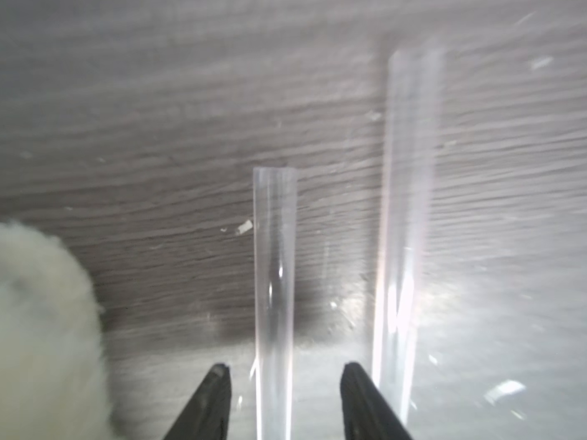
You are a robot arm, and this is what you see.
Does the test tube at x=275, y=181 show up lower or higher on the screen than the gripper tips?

higher

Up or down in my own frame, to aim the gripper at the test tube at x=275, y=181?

up

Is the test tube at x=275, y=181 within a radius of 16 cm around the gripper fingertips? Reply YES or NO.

YES

